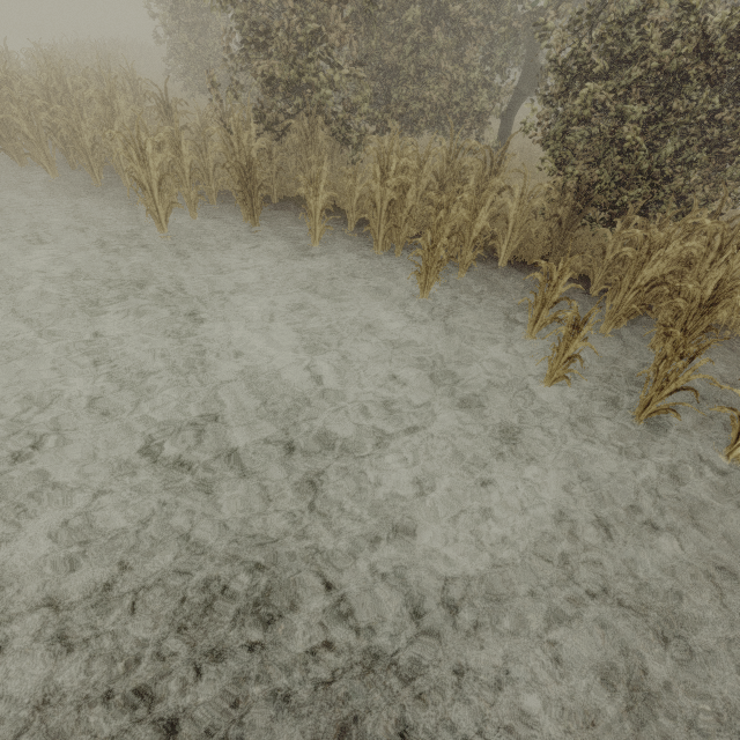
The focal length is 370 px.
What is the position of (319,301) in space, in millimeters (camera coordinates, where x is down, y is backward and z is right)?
(-1071, -5758, -783)

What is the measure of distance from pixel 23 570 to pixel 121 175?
8.80 m

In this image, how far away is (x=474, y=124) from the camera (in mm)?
10836

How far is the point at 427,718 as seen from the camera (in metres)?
2.30

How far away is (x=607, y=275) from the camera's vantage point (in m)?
6.07

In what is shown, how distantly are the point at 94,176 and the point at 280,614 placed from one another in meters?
10.3

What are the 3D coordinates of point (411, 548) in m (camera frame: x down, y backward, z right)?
(1.48, -3.07, 0.34)

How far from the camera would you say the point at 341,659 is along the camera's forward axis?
8.18 ft

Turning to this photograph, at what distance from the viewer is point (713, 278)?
4.41 metres

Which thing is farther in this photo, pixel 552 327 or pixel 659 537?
pixel 552 327

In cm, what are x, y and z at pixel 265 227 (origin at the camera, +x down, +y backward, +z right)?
(-295, -766, -217)

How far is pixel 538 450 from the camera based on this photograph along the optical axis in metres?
3.93

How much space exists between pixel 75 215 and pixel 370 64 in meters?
8.13

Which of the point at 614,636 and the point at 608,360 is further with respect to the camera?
the point at 608,360

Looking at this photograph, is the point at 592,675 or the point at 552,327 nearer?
the point at 592,675

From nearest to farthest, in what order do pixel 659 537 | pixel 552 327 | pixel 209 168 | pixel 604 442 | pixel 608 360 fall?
pixel 659 537 < pixel 604 442 < pixel 608 360 < pixel 552 327 < pixel 209 168

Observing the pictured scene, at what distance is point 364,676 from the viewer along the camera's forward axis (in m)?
2.43

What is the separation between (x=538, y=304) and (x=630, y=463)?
2.27 m

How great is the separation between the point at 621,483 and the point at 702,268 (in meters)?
3.60

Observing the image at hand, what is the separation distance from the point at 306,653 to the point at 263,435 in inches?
75.9

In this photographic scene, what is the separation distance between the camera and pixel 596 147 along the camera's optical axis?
20.9 feet

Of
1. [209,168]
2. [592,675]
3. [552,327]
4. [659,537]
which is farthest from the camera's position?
[209,168]
